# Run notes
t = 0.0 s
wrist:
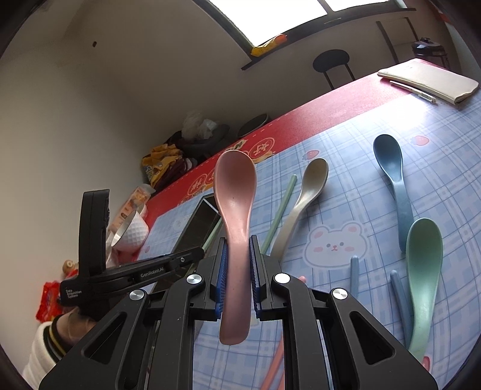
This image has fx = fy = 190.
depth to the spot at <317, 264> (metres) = 0.158
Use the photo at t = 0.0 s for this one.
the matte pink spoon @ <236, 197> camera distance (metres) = 0.139
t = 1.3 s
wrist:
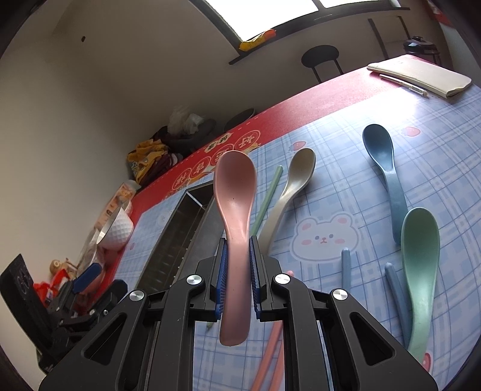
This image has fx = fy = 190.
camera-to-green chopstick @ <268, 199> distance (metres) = 0.231
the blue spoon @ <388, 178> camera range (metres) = 0.124
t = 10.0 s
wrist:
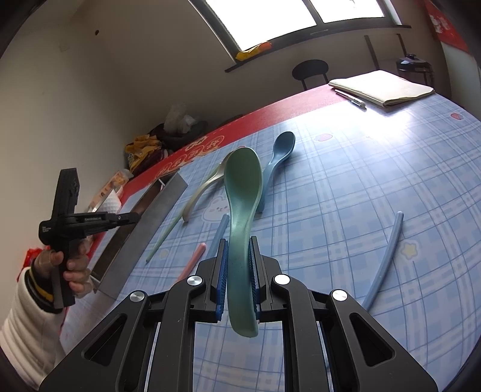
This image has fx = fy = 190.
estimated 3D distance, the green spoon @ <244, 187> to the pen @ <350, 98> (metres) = 0.336
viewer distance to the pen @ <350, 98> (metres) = 0.288
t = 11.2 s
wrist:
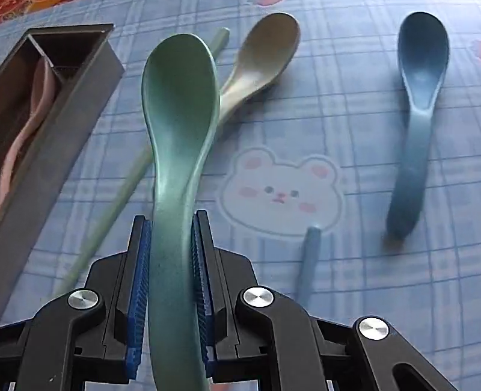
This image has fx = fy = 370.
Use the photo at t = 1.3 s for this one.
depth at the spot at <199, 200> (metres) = 0.319
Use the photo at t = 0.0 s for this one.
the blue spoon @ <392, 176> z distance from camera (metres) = 0.139
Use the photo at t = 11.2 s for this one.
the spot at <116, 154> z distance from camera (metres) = 0.226
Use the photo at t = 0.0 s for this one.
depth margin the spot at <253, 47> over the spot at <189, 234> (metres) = 0.632
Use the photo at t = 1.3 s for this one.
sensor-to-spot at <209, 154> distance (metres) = 0.495
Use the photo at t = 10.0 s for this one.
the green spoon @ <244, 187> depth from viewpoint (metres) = 0.146
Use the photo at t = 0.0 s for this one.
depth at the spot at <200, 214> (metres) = 0.317
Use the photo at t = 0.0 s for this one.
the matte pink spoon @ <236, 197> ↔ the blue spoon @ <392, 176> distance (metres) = 0.160
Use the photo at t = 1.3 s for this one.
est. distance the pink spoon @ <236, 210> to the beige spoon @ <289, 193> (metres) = 0.089
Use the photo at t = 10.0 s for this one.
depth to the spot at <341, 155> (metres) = 0.203
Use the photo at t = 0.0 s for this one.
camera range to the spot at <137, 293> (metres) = 0.063
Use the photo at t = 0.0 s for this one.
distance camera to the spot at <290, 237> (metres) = 0.184
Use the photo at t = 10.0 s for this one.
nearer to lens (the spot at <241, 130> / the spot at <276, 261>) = spot at <276, 261>
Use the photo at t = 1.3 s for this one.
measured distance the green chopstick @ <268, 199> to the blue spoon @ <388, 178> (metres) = 0.145
